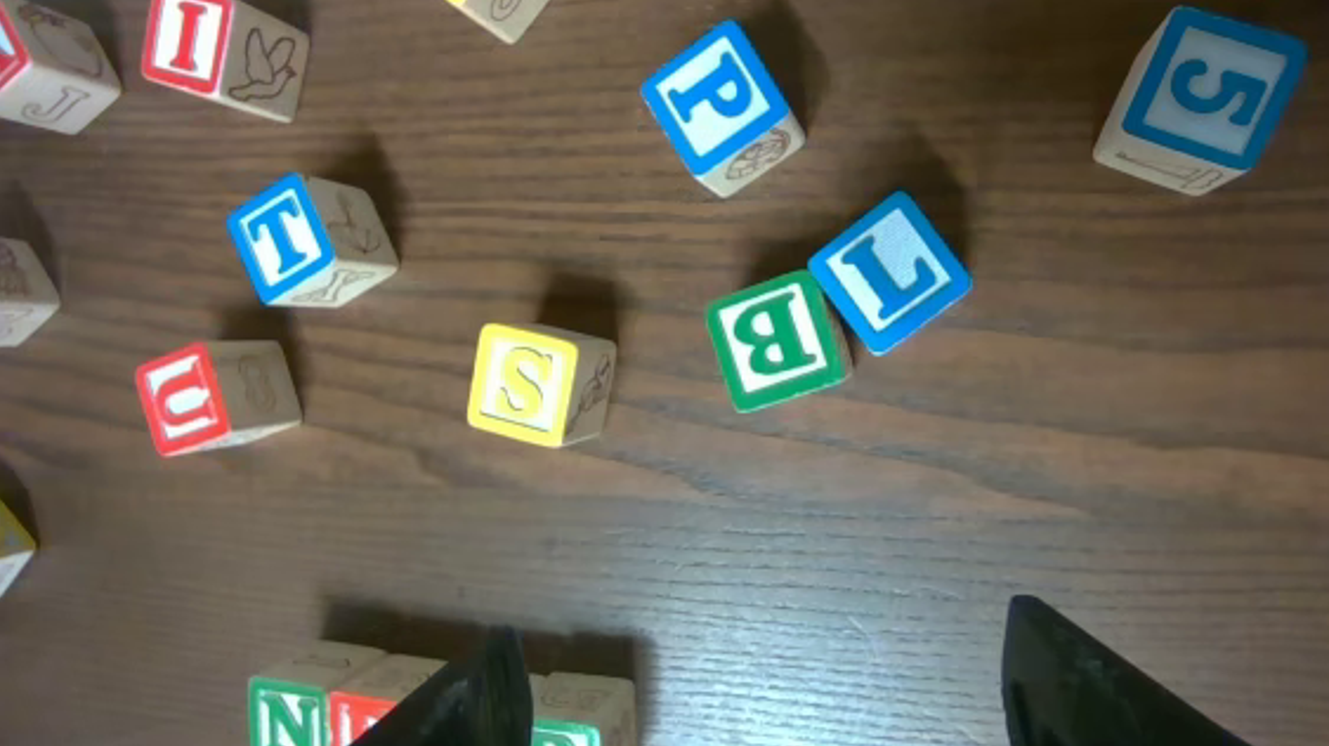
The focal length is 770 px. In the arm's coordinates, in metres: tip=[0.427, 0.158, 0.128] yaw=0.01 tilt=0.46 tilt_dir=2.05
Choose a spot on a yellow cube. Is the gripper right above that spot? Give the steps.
Yellow cube: at (544, 369)
Where the gripper would land: (845, 511)
Error right in the picture: about -0.080 m
Error up in the picture: about 0.041 m
Picture right, in the arm's axes = (cos(yaw), sin(yaw)) = (cos(0.01), sin(0.01)) = (1.000, 0.010)
Picture up, in the arm's axes = (-sin(yaw), cos(yaw)) = (-0.010, 1.000)
Move = error right * picture right + error up * picture up = -0.080 * (1.000, 0.010) + 0.041 * (-0.010, 1.000) = (-0.080, 0.040) m
Target = tip + move = (0.427, 0.158) + (-0.080, 0.040) = (0.347, 0.198) m
Distance to move = sqrt((-0.080)^2 + 0.040^2) = 0.089 m
Lined up (within 0.02 m)? 0.089 >= 0.02, so no
